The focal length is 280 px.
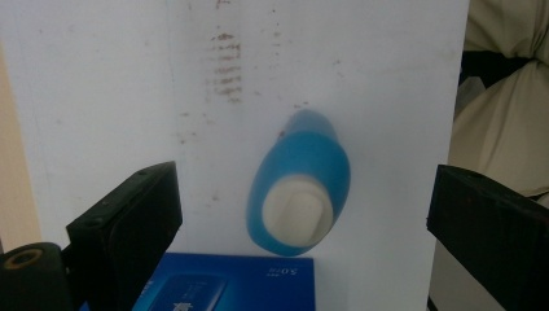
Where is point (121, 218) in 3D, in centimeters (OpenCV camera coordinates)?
(-3.6, 1.4, 6.5)

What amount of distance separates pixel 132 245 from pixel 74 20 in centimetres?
35.2

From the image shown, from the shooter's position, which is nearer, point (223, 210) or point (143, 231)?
point (143, 231)

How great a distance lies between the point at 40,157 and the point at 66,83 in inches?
3.85

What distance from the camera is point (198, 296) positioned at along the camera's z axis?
0.272m

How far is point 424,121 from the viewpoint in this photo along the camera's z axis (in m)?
0.309

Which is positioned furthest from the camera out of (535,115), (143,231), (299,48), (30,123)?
(535,115)

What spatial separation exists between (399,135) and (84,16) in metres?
0.374

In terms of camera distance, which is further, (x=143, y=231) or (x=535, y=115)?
(x=535, y=115)

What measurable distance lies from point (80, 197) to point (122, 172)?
0.065 metres

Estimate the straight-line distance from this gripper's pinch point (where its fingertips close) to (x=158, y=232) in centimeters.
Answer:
5.6

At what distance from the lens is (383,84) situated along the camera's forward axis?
1.004ft

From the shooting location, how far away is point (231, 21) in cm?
30.4

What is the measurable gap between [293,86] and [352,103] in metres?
0.068

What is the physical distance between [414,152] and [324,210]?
0.223 meters

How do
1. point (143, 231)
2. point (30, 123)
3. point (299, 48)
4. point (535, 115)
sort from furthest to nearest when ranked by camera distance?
1. point (535, 115)
2. point (30, 123)
3. point (299, 48)
4. point (143, 231)

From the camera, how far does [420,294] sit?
1.121ft

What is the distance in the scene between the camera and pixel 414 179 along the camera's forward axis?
0.320 m

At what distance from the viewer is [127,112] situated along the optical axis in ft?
1.070

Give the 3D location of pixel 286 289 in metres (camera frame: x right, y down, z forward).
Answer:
(0.012, 0.135, 0.285)

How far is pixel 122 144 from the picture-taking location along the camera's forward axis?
334 mm

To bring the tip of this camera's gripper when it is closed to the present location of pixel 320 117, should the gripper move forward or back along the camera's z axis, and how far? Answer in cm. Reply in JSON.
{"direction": "forward", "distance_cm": 20.1}

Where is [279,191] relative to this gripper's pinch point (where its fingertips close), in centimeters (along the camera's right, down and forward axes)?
(-0.8, 1.0, 2.5)

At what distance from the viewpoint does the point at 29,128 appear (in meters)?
0.334

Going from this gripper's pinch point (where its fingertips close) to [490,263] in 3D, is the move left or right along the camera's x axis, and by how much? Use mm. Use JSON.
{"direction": "right", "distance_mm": 46}

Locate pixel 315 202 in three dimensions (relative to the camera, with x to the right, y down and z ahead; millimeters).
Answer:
(20, 23, 137)

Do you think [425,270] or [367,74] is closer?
[367,74]
